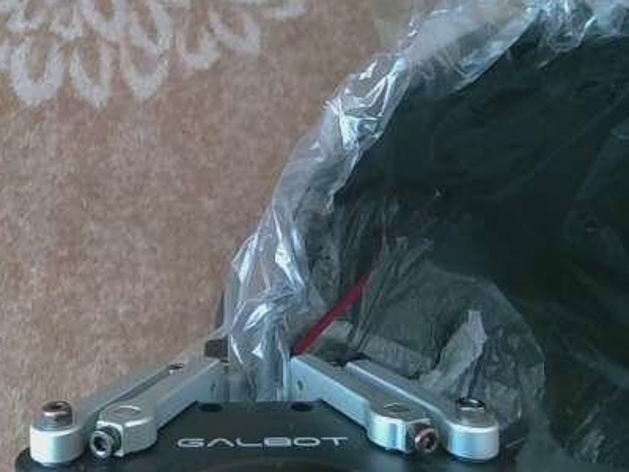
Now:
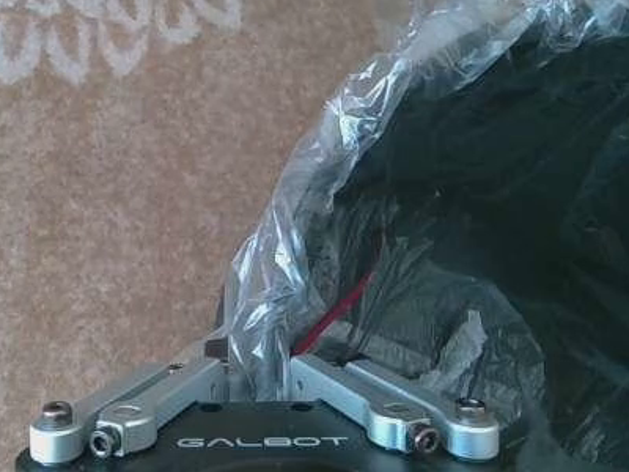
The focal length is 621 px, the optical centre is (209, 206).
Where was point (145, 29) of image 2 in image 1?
[166, 53]
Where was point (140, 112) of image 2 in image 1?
[159, 136]
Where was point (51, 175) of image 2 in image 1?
[71, 196]
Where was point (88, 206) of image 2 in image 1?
[108, 228]
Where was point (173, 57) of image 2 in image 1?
[193, 82]
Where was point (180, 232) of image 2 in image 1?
[196, 255]
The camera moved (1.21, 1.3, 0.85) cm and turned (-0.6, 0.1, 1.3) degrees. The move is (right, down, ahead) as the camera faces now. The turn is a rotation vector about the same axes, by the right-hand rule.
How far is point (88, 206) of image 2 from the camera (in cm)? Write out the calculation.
Match in image 1: (108, 228)
Lens distortion: small
Corrected for the turn = (108, 228) rotated by (0.6, -0.1, -1.3) degrees = (107, 224)
Disparity in x = 107 - 88 = 19 px
Pixels from centre = 107 - 209 = -102 px
Depth = (focal length * move right - pixels from centre * move ahead) / disparity = (621 * 1.21 - (-102) * 0.85) / 19 = (751.41 - (-86.7)) / 19 = 838.11 / 19 = 44.1 cm
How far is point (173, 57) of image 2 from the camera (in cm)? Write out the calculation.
Match in image 1: (193, 82)
Lens distortion: small
Corrected for the turn = (193, 82) rotated by (0.6, -0.1, -1.3) degrees = (189, 76)
Disparity in y = 76 - 57 = 19 px
Pixels from centre = 76 - 206 = -130 px
Depth = (focal length * move down - pixels from centre * move ahead) / disparity = (621 * 1.3 - (-130) * 0.85) / 19 = (807.3 - (-110.5)) / 19 = 917.8 / 19 = 48.3 cm
